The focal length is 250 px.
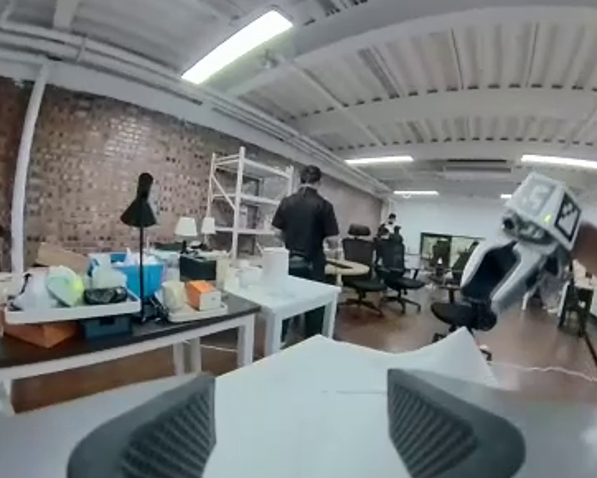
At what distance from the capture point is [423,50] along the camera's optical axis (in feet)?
6.688

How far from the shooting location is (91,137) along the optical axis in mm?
2046

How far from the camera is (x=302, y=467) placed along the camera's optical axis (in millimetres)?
283

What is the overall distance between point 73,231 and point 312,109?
139.82 inches

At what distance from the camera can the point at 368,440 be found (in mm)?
338

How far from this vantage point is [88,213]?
6.897ft

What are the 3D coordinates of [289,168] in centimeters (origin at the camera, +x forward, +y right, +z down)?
(354.3, -12.8, -101.5)

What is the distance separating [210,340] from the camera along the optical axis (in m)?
2.136

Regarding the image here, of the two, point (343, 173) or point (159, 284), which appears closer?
point (159, 284)

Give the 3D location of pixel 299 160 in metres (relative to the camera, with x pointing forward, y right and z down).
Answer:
(4.549, 0.018, -1.461)

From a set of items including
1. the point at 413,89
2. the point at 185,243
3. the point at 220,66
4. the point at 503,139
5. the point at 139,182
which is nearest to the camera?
the point at 139,182

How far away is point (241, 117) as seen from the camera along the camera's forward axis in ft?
10.861

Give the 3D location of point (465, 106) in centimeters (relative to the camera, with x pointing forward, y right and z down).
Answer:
(249.8, 199.8, -161.3)

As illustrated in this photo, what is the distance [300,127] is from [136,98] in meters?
2.525

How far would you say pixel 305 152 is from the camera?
4.645 metres

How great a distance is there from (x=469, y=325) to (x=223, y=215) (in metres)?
3.195

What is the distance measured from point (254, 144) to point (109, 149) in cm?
208.6

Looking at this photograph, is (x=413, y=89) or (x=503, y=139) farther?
(x=503, y=139)

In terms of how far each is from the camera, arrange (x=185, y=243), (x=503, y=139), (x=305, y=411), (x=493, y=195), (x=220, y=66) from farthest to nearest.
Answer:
(x=493, y=195) > (x=503, y=139) > (x=185, y=243) > (x=220, y=66) > (x=305, y=411)

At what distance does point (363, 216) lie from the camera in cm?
657.6

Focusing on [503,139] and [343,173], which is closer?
[503,139]

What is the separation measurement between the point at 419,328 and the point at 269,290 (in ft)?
8.183

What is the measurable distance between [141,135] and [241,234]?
1914mm
